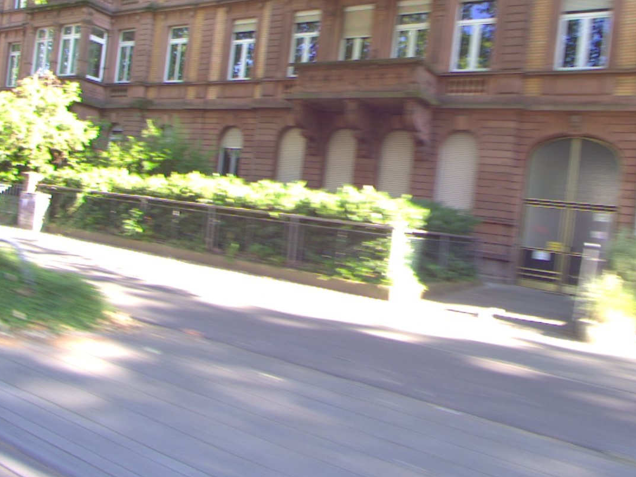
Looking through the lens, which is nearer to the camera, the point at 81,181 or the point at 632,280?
the point at 632,280

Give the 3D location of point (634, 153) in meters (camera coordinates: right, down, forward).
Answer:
(7.65, -1.98, 13.72)

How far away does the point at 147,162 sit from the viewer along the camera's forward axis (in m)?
16.9

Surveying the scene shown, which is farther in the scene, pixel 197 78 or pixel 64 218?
pixel 197 78

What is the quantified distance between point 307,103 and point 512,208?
6.78 m

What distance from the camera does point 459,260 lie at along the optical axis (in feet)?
46.1

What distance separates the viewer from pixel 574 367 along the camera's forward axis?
22.5 ft

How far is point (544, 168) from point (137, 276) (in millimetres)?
10647

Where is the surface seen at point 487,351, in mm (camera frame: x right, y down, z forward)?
(2143, 1366, 7259)

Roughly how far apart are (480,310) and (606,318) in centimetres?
241

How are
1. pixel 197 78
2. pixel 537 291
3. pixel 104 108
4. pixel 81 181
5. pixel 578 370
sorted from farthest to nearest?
1. pixel 104 108
2. pixel 197 78
3. pixel 81 181
4. pixel 537 291
5. pixel 578 370

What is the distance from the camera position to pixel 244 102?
20704 millimetres

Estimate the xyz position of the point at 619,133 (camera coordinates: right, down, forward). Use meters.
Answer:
(7.39, -2.47, 13.94)

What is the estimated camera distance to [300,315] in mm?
8399

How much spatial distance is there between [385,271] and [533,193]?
6.76 m

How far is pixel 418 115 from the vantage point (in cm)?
1556

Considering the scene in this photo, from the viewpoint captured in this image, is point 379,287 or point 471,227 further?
point 471,227

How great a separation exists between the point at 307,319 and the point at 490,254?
8564 mm

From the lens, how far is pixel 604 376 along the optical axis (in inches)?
261

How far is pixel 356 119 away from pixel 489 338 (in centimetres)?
975

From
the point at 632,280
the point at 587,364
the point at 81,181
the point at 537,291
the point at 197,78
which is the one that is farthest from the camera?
the point at 197,78

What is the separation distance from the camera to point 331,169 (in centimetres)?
1857

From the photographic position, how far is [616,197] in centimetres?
1421
